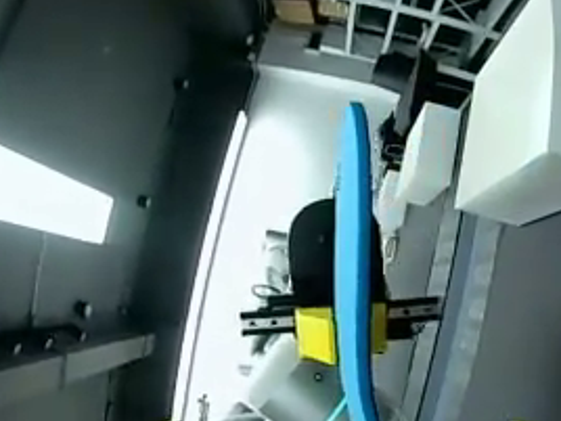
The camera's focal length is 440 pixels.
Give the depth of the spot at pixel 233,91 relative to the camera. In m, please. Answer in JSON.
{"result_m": 5.3}
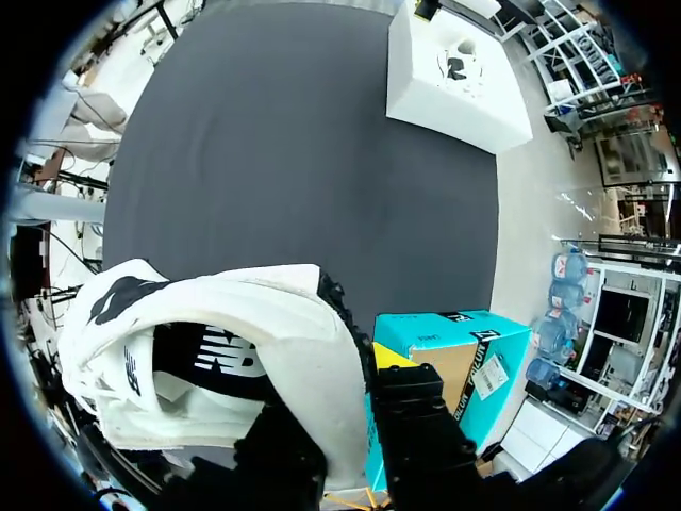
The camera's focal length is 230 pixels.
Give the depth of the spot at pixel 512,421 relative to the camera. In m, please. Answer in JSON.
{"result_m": 1.8}
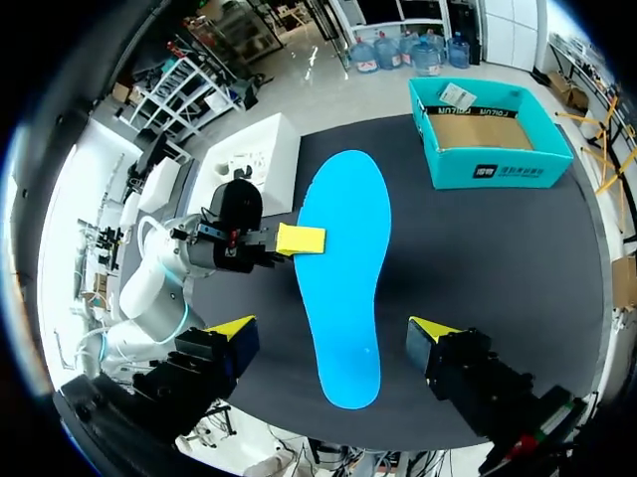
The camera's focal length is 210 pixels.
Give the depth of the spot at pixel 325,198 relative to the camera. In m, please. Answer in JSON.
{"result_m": 0.2}
